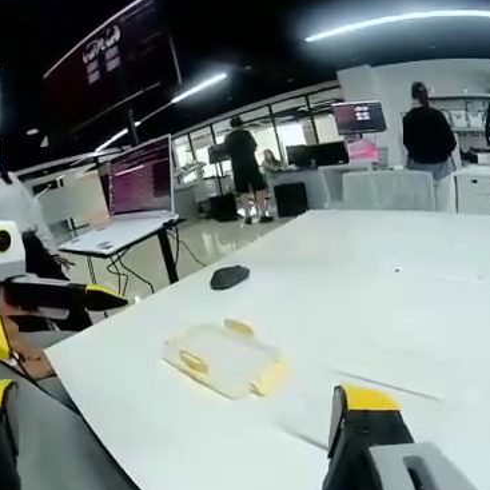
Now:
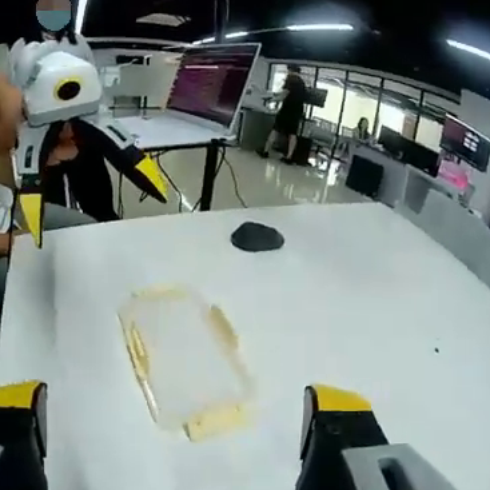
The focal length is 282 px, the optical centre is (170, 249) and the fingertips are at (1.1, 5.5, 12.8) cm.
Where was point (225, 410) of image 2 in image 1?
[271, 368]
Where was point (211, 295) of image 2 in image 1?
[220, 319]
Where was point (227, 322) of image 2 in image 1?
[241, 323]
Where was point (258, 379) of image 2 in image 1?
[280, 345]
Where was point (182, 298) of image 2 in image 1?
[200, 330]
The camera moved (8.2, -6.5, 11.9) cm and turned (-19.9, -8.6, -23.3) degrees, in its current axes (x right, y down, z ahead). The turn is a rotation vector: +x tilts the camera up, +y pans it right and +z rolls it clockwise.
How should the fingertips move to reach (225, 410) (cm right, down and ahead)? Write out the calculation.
Match in image 1: (271, 368)
Lens distortion: large, but it has little effect on this depth
Corrected for the turn = (271, 368) rotated by (19.9, 8.6, 23.3) degrees = (273, 305)
Disparity in y = 305 - 410 = -105 px
Pixels from centre = 305 - 249 = 56 px
Depth = (focal length × move down - pixels from centre × move ahead) / disparity = (282 × (-6.5) - 56 × 11.9) / (-105) = (-1833 - 666.4) / (-105) = -2499.4 / (-105) = 23.8 cm
Right of the camera ≈ 5.3 cm
Down from the camera ≈ 15.6 cm
Offset = (right, down, depth) - fingertips = (5.3, 15.6, 23.8) - (1.1, 5.5, 12.8) = (4.2, 10.1, 11.0) cm
If I closed now, would that point be between the fingertips? no
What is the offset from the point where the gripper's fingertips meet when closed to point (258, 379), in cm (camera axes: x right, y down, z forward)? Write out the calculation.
Match in image 1: (280, 345)
Lens distortion: large, but it has little effect on this depth
Corrected for the turn = (280, 345) rotated by (19.9, 8.6, 23.3) degrees = (292, 291)
Disparity in y = 291 - 379 = -88 px
Pixels from centre = 291 - 249 = 42 px
Depth = (focal length × move down - pixels from centre × move ahead) / disparity = (282 × (-6.5) - 42 × 11.9) / (-88) = (-1833 - 499.8) / (-88) = -2332.8 / (-88) = 26.5 cm
Right of the camera ≈ 9.2 cm
Down from the camera ≈ 13.7 cm
Offset = (right, down, depth) - fingertips = (9.2, 13.7, 26.5) - (1.1, 5.5, 12.8) = (8.1, 8.2, 13.7) cm
If I closed now, would that point be between the fingertips? no
